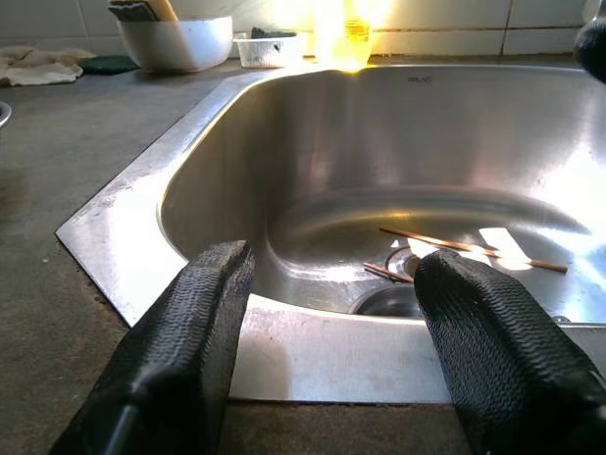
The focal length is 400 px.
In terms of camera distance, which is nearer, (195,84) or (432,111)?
(195,84)

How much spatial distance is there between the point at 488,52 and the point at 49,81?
0.536 meters

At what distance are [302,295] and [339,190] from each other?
0.170m

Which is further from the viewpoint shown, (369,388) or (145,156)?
(145,156)

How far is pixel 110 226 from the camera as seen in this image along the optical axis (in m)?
0.154

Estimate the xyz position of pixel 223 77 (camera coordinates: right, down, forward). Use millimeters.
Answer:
(-87, -162, 430)

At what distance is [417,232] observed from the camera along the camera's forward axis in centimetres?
51.9

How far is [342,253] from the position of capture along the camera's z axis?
1.598 ft

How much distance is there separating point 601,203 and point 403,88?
26.2 cm

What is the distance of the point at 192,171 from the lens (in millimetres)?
229

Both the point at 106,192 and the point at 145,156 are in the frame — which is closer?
the point at 106,192

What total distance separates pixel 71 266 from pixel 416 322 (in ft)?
0.363

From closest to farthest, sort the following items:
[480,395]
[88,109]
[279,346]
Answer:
[480,395]
[279,346]
[88,109]

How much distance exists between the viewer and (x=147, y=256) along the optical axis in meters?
0.135

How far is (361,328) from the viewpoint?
0.334ft

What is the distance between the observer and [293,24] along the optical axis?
0.518 m

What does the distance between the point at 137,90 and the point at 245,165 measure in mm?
135

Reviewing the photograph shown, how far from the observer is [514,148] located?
1.622 feet

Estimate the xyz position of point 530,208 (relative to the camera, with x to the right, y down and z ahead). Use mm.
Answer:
(290, -24, 501)

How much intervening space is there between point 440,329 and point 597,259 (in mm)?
450

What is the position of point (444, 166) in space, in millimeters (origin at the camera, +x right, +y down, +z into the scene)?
(189, -82, 529)

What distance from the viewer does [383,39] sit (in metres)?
0.521

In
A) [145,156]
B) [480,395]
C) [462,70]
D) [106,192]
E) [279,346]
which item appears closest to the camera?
[480,395]
